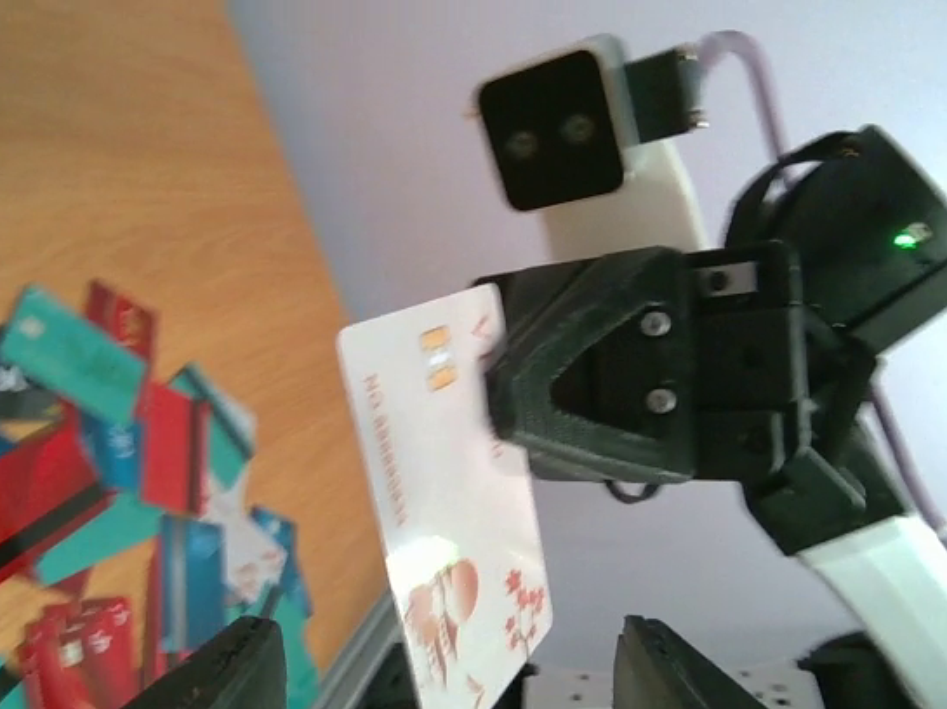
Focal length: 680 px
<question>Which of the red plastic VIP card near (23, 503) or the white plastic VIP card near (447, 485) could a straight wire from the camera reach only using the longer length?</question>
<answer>the red plastic VIP card</answer>
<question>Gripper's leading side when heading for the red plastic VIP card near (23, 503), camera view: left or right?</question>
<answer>left</answer>
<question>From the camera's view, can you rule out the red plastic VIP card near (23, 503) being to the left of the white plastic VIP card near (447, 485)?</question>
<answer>no</answer>
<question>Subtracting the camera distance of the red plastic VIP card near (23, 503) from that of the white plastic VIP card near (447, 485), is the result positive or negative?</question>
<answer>negative</answer>
